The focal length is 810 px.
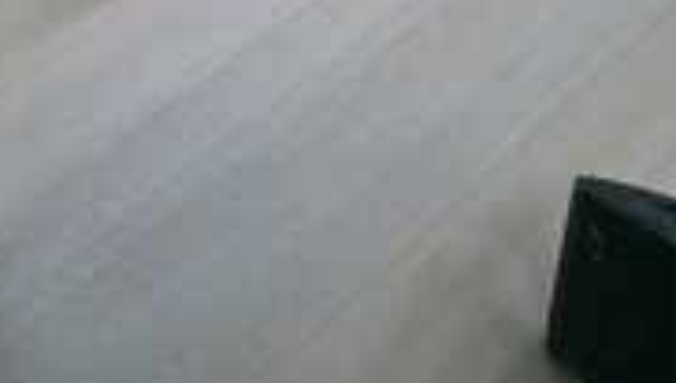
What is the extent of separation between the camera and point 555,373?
0.360 feet

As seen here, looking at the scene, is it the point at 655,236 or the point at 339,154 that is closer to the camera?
the point at 655,236

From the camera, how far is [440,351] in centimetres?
10.8

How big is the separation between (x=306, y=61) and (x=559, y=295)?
5.0cm

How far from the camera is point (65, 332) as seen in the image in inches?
3.91

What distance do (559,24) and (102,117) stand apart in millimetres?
74

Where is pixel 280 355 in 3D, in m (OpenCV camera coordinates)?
(-0.008, 0.021, 0.104)

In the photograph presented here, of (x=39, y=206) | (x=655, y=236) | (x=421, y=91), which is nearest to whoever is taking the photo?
(x=655, y=236)

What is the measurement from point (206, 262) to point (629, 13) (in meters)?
0.08

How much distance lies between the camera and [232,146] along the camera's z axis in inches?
4.56

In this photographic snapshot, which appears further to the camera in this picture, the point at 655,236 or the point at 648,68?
the point at 648,68

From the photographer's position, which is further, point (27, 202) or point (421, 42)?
point (421, 42)

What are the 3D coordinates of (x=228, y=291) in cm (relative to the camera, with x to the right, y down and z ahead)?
(-1.5, 1.3, 10.6)

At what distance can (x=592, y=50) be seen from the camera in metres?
0.14

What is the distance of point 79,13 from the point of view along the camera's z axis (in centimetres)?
12.2

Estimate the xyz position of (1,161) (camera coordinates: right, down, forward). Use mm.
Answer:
(-47, -4, 108)

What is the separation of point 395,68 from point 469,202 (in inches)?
0.94

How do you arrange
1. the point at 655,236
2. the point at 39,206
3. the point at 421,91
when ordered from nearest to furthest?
the point at 655,236 → the point at 39,206 → the point at 421,91

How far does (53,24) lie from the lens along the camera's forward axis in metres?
0.12

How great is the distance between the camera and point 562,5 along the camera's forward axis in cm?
13.9

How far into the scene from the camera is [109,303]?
102mm

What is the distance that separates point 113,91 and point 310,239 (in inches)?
1.44
